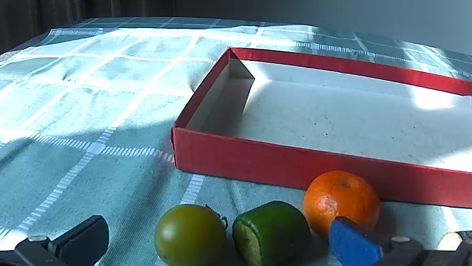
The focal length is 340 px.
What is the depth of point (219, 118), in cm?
29.5
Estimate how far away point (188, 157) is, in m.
0.23
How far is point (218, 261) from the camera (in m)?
0.17
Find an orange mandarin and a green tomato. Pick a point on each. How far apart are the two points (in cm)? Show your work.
Orange mandarin: at (341, 203), depth: about 16.8 cm
Green tomato: at (190, 242), depth: about 15.0 cm
Gap in the image plane: about 7.9 cm
Depth gap = 16.8 - 15.0 = 1.8 cm
Distance = sqrt(gap in the image plane^2 + depth gap^2) = sqrt(7.9^2 + 1.8^2) = 8.1 cm
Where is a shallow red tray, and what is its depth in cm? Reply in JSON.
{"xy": [341, 163], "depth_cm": 19.7}
